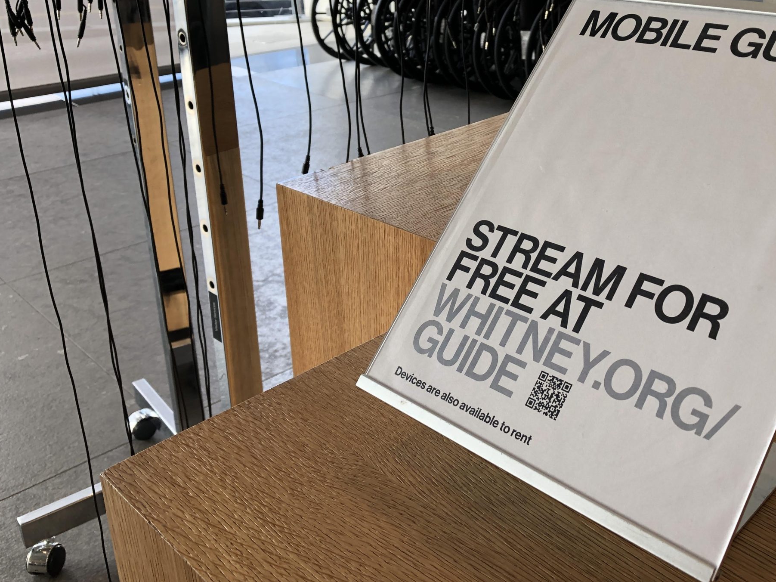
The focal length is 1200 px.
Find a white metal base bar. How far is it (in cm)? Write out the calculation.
Location: (83, 499)
Opposite edges: (31, 545), (165, 402)
Apparent size = sqrt((165 - 31)^2 + (545 - 402)^2) = 196 px
Actual size: about 31.2 cm
Depth = focal length * actual size / apparent size = 1200 * 31.2 / 196 = 191.0 cm
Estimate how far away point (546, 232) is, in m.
1.146
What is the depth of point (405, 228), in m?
1.582
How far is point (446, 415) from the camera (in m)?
1.127
